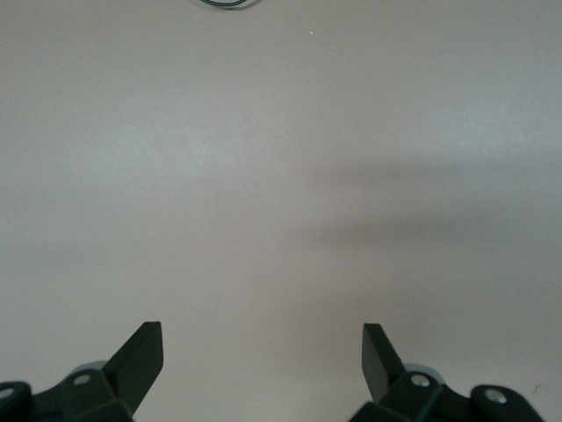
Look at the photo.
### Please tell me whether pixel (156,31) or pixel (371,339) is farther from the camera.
Pixel (156,31).

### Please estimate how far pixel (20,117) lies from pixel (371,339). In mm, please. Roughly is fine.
Approx. 655 millimetres.

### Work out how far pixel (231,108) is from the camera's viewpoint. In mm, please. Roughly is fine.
Approx. 528 millimetres.

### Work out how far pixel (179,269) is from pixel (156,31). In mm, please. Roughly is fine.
Approx. 377 millimetres.

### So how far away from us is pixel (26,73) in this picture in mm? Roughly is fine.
Approx. 536 millimetres.

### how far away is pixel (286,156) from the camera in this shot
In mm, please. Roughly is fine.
Approx. 535 millimetres.

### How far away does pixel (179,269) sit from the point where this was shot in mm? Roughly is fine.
Approx. 572 millimetres.

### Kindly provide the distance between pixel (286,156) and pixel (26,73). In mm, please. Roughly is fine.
Approx. 431 millimetres.

